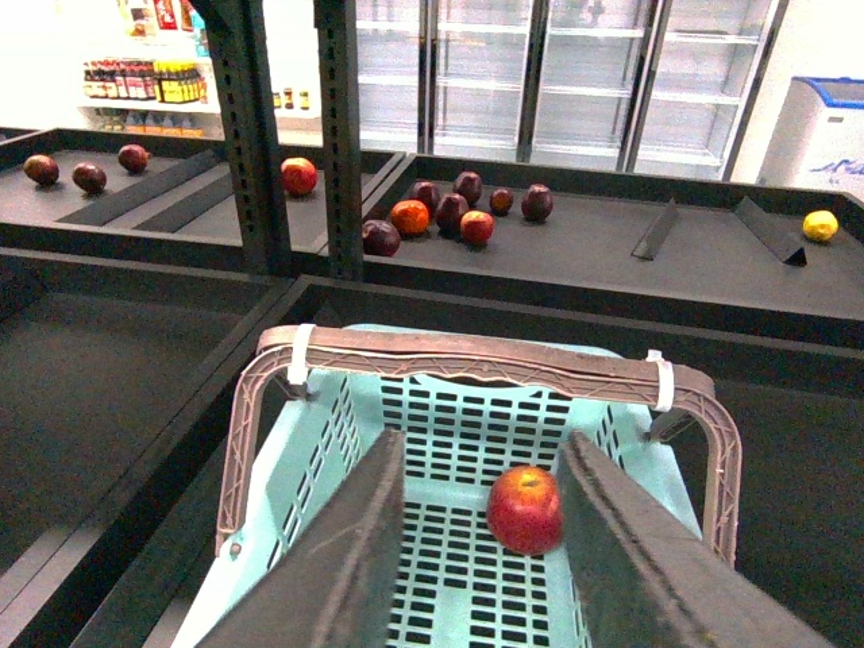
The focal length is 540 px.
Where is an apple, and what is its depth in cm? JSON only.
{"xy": [525, 509], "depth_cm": 51.2}
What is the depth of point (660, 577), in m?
0.06
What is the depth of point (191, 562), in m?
0.50
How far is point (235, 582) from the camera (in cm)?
30.9
